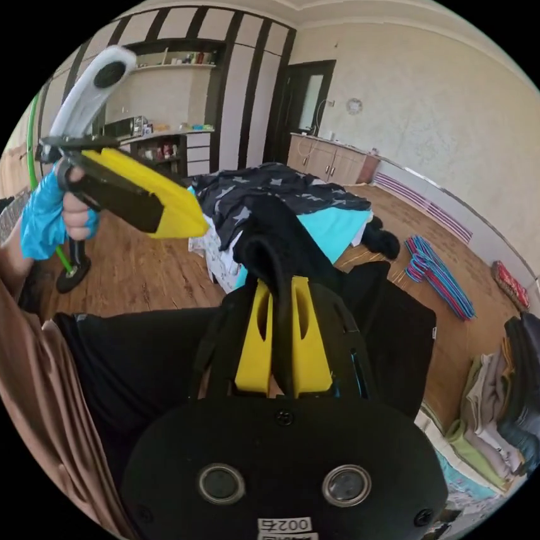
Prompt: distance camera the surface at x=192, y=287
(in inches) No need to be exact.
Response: Depth: 49 inches.

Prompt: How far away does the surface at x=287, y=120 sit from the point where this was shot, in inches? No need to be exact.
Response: About 111 inches.

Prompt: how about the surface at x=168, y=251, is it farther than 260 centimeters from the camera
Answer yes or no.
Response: no

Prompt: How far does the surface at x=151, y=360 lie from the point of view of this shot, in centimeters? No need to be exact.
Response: 21 centimeters or so.

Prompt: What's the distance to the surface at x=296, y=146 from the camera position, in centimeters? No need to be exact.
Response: Approximately 234 centimeters.

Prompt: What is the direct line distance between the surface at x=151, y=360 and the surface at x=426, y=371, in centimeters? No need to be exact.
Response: It comes to 55 centimeters.

